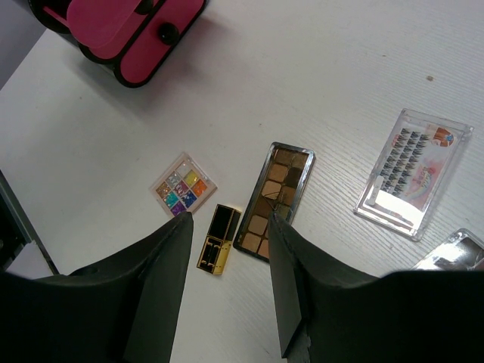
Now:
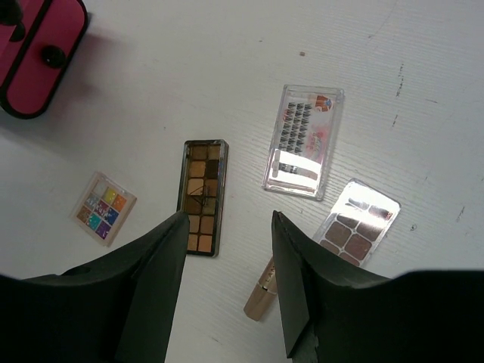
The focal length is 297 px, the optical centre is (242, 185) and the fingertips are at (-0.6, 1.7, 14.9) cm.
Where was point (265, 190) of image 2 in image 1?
[355, 214]
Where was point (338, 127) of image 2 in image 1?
[455, 167]
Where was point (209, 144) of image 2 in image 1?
[296, 151]
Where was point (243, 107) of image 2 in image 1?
[348, 122]
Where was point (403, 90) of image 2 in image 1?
out of view
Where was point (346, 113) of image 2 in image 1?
[469, 153]
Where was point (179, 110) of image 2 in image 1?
[278, 109]
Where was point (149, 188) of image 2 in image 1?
[230, 181]
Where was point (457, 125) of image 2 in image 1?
out of view
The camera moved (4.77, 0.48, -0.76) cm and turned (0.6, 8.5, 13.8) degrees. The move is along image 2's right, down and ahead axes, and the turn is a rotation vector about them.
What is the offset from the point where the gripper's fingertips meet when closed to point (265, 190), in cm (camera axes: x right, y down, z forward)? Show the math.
Match in image 1: (355, 214)
Lens distortion: small
With the camera's turn undone = (355, 214) rotated by (-0.6, -8.5, -13.8) degrees = (311, 194)
Shift in x = 311 - 265 = 46 px
Pixels from centre = 311 - 242 = 69 px
Depth = (focal length * move right - pixels from centre * move ahead) / shift = (297 * 4.77 - 69 * (-0.76)) / 46 = (1416.69 - (-52.44)) / 46 = 1469.13 / 46 = 31.9 cm
Right of the camera = (x - centre x) * depth / focal length = (265 - 242) * 31.9 / 297 = 2.5 cm
Down from the camera = (y - centre y) * depth / focal length = (190 - 185) * 31.9 / 297 = 0.5 cm
From the fingertips = (right, down, depth) - fingertips = (2.5, 0.5, 31.9) - (-0.6, 1.7, 14.9) = (3.1, -1.2, 17.0) cm
Between the fingers? no
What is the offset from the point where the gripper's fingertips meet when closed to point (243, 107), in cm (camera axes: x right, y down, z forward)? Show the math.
Match in image 1: (348, 122)
Lens distortion: small
With the camera's turn undone = (348, 122) rotated by (-0.6, -8.5, -13.8) degrees = (284, 110)
Shift in x = 284 - 243 = 41 px
Pixels from centre = 284 - 242 = 42 px
Depth = (focal length * move right - pixels from centre * move ahead) / shift = (297 * 4.77 - 42 * (-0.76)) / 41 = (1416.69 - (-31.92)) / 41 = 1448.61 / 41 = 35.3 cm
Right of the camera = (x - centre x) * depth / focal length = (243 - 242) * 35.3 / 297 = 0.1 cm
Down from the camera = (y - centre y) * depth / focal length = (107 - 185) * 35.3 / 297 = -9.3 cm
From the fingertips = (right, down, depth) - fingertips = (0.1, -9.3, 35.3) - (-0.6, 1.7, 14.9) = (0.7, -11.0, 20.4) cm
Between the fingers? no
